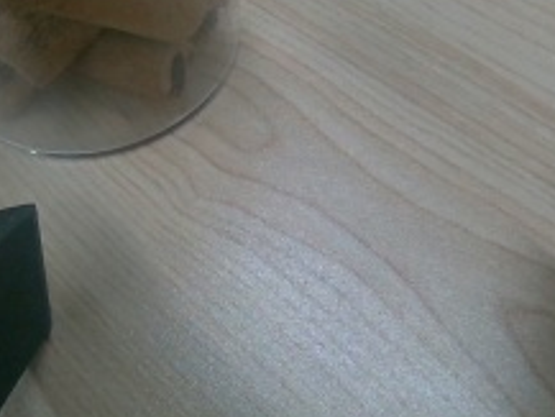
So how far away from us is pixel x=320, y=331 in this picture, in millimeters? 97
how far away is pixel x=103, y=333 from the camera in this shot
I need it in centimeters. 9.6
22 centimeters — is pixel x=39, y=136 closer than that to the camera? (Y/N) Y
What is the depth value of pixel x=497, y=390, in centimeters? 9.3
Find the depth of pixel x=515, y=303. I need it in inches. 3.9
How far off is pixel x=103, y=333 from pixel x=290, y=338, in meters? 0.032
